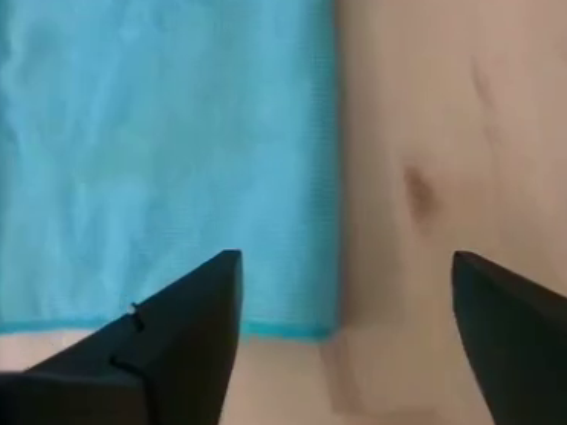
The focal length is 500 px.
distance from camera to the blue towel located at (x=161, y=94)? Report lengths in centimeters. Roughly is fine. Number only.
Answer: 22
Sighting down the gripper, is the blue towel located at (x=161, y=94) within 5 cm of that line?
Answer: no
